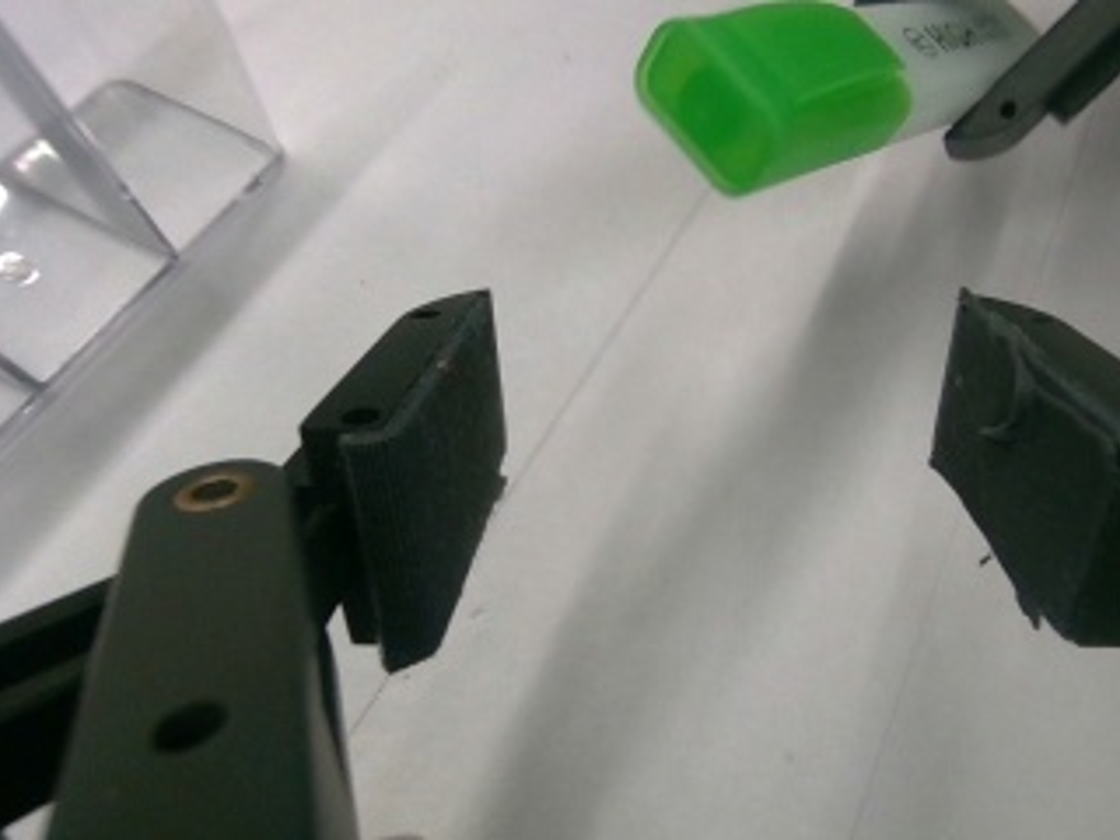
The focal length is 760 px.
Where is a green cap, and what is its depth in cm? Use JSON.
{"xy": [771, 89], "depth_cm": 10.5}
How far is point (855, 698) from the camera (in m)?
0.153
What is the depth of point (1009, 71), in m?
0.144
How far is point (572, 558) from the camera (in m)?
0.161
